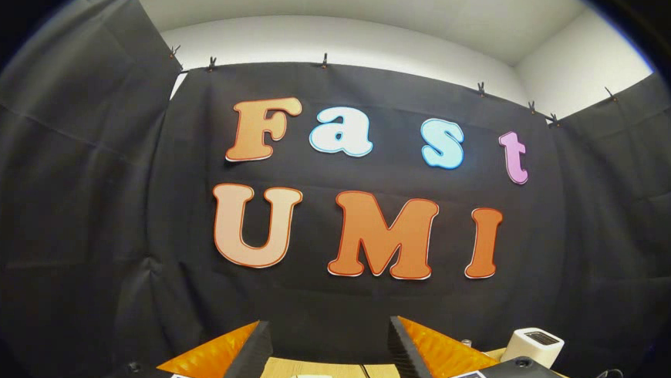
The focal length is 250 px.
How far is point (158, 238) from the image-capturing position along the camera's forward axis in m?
0.70

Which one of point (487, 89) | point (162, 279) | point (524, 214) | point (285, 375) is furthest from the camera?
point (487, 89)

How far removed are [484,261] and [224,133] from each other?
1.15 meters

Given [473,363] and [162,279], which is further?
[162,279]

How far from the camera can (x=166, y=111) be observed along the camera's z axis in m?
0.87

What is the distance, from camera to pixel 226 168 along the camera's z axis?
83.7 cm

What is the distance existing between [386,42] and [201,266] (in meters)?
1.90

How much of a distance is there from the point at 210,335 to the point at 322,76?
129.4 cm

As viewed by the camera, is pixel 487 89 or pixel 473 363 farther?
pixel 487 89

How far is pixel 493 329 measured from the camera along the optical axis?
27.84 inches

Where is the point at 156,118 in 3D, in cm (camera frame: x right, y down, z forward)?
(-74.8, -36.7, 81.0)

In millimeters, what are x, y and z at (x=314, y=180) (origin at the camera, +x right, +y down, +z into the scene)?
(-70, -34, 820)

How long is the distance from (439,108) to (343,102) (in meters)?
0.41

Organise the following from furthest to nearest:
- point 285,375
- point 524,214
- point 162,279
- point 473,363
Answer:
1. point 524,214
2. point 162,279
3. point 285,375
4. point 473,363

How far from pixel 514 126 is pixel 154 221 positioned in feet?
5.28

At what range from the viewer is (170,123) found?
2.793ft

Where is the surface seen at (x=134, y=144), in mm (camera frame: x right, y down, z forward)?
(-736, -212, 677)

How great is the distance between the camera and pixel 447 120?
3.016 ft

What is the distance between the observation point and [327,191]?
2.654 feet

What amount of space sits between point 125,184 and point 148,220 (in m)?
0.17

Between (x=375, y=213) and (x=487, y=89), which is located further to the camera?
(x=487, y=89)

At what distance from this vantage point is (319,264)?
0.75 meters

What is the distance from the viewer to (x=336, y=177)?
0.82 meters
